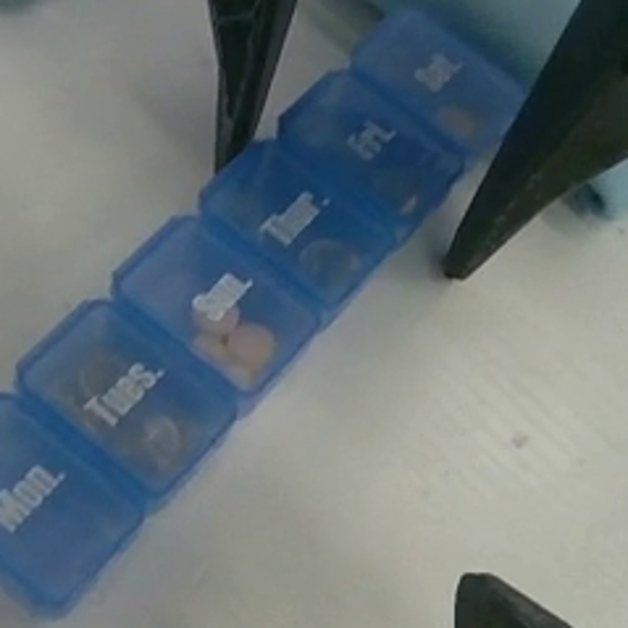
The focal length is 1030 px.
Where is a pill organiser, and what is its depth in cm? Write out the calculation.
Position in the image: (193, 282)
Opposite edges: (147, 244), (288, 362)
Size in the image = √((288 − 147)² + (362 − 244)²) = 184 px
True size ≈ 3.9 cm
Depth = focal length × true size ÷ size in the image = 1030 × 3.9 ÷ 184 = 21.8 cm
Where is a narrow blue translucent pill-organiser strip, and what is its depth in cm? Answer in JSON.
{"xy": [45, 479], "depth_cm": 19.4}
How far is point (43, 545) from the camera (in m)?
0.190
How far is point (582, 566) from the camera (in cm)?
22.4
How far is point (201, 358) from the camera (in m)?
0.208
